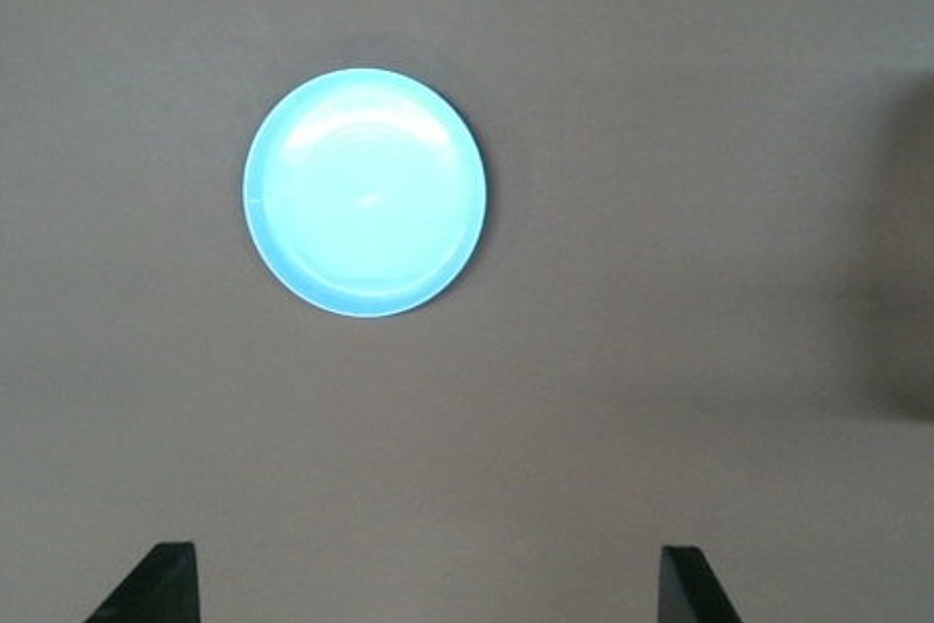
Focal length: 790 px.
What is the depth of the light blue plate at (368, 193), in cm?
59.2
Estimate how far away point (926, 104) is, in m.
0.56
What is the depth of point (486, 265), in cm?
60.5
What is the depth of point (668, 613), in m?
0.14
